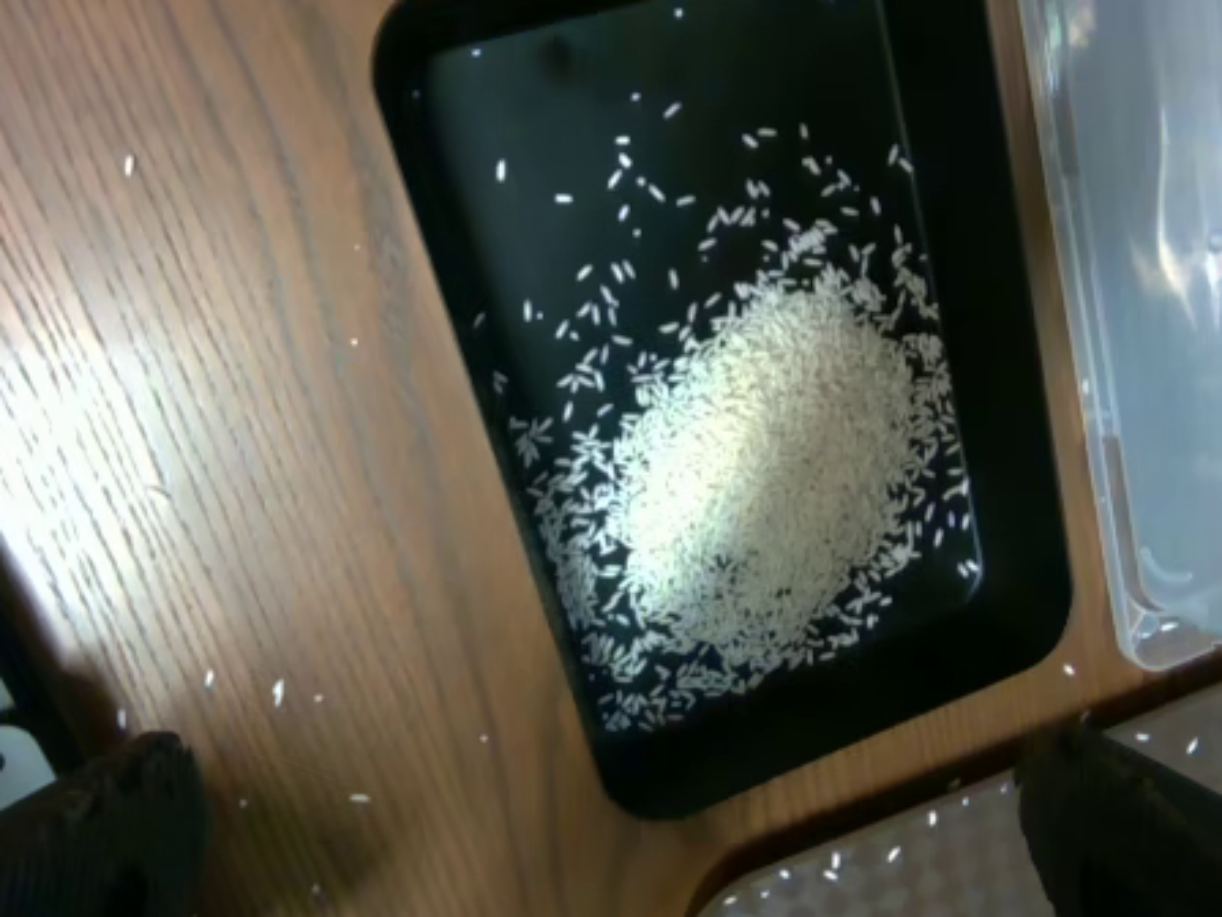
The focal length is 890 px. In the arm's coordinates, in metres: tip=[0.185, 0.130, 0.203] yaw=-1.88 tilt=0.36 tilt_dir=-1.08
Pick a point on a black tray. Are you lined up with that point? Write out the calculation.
Black tray: pixel (522, 53)
Going straight down, the gripper lands at: (438, 440)
Offset right in the picture ~ 0.029 m
Offset up in the picture ~ 0.123 m
Picture right, in the arm's axes = (cos(yaw), sin(yaw)) = (cos(-1.88), sin(-1.88)) = (-0.304, -0.953)
Picture up, in the arm's axes = (-sin(yaw), cos(yaw)) = (0.953, -0.304)
Move = offset right * picture right + offset up * picture up = 0.029 * (-0.304, -0.953) + 0.123 * (0.953, -0.304) = (0.108, -0.065) m
Goal = tip + move = (0.185, 0.130) + (0.108, -0.065) = (0.293, 0.065) m
Distance to move = sqrt(0.108**2 + (-0.065)**2) = 0.126 m
Lined up (within 0.02 m)? 0.126 >= 0.02, so no
